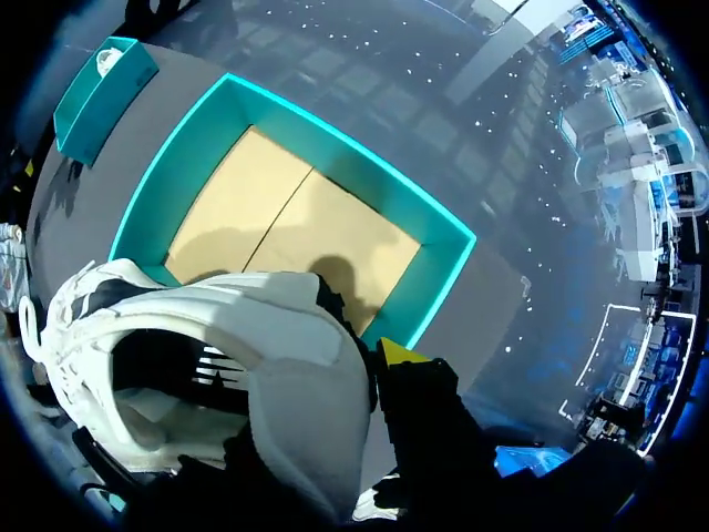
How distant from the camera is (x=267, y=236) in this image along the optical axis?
0.33 metres

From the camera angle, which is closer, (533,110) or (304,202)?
(304,202)

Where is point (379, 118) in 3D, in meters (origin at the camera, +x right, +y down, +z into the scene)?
(0.035, -0.246, 0.369)

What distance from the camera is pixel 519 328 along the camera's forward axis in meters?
0.42

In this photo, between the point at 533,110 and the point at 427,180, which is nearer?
the point at 427,180

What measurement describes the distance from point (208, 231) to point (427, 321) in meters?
0.34

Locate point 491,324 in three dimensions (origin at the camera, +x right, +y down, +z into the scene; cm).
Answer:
(26.6, 13.8, 40.8)

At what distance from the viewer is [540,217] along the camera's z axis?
435 millimetres

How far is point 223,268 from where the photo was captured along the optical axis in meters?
0.32

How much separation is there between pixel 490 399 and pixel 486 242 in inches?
14.71

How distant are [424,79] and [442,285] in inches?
17.16

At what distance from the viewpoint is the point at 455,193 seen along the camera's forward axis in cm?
39.3

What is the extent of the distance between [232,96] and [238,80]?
0.04 m

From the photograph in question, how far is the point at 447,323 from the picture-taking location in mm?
390

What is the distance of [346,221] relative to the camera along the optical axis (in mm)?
353

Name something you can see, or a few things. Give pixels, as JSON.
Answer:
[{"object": "white shoe", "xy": [221, 356]}]

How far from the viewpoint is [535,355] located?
17.34 inches

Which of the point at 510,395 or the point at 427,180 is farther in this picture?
the point at 510,395
